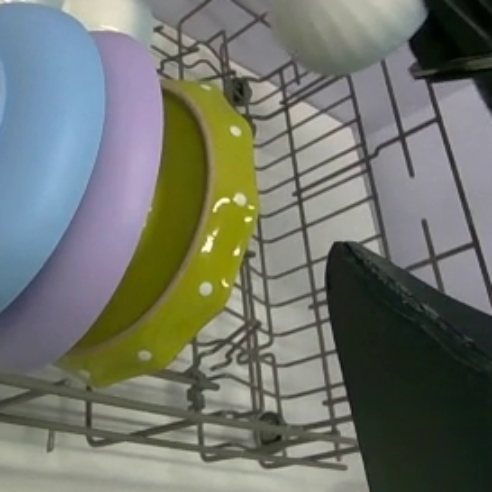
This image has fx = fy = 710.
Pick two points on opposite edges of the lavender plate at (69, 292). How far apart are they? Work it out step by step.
Real size ~ 16.7 cm
Edge pixels: (19, 370), (150, 54)
Apparent size = sqrt((150 - 19)**2 + (370 - 54)**2) = 342 px
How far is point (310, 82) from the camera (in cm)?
93.6
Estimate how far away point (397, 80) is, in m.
0.949
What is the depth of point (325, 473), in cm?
69.7
